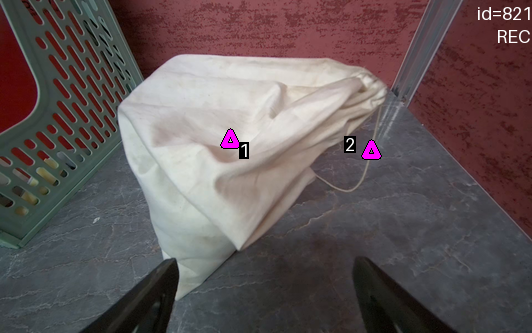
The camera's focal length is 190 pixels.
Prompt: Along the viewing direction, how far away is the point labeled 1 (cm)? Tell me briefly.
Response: Close to 12.6 cm.

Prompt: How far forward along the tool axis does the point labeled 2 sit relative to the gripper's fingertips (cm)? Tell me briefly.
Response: 18.6 cm ahead.

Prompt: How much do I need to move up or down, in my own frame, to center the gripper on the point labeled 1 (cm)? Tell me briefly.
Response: Approximately 4.5 cm up.

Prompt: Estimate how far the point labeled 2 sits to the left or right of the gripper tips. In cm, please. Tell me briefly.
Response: Something like 15.4 cm right.

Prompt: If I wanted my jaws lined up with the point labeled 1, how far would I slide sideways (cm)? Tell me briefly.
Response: 2.3 cm left to line up with the point labeled 1.

